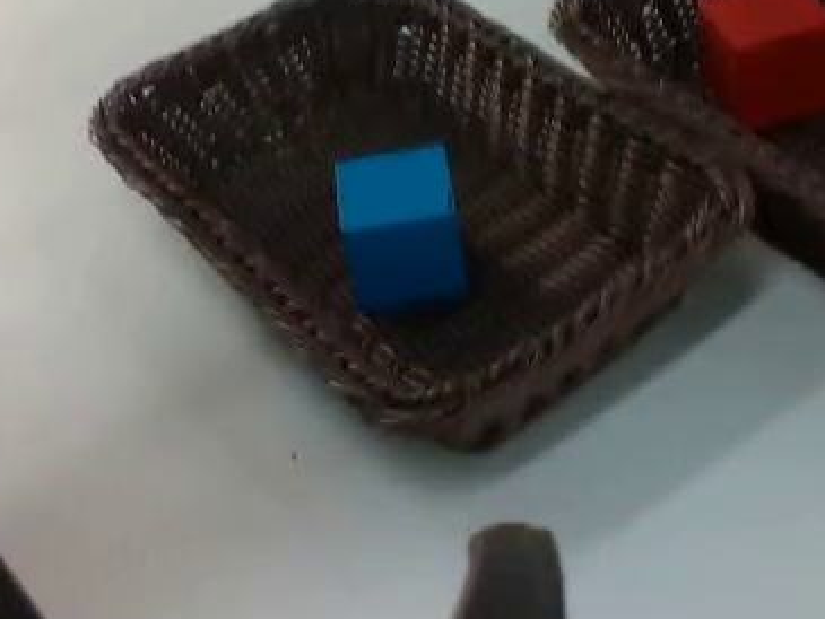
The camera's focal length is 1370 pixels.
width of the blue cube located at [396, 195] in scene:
5 cm
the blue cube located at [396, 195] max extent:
7 cm
